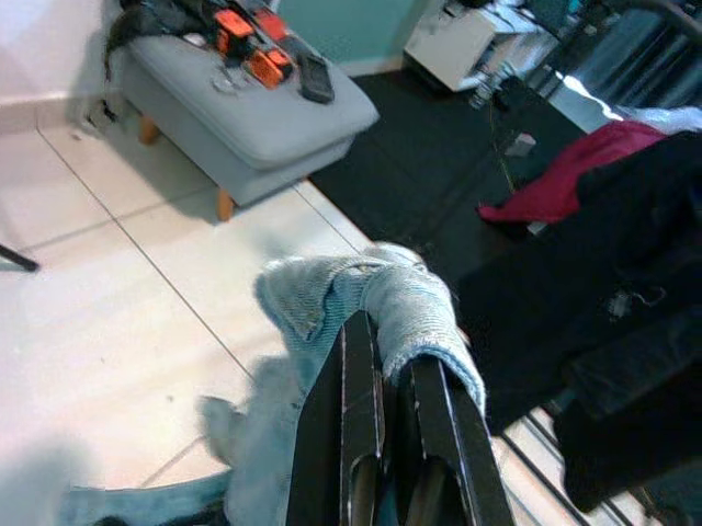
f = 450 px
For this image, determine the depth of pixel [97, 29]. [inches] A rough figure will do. 39 in.
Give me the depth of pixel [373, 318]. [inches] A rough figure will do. 4 in.
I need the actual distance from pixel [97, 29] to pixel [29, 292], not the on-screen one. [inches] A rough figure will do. 23 in.
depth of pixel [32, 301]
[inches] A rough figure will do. 33 in.
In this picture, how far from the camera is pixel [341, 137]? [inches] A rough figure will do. 44 in.
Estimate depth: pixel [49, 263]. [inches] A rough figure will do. 35 in.
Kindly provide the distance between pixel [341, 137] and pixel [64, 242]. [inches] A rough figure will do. 26 in.
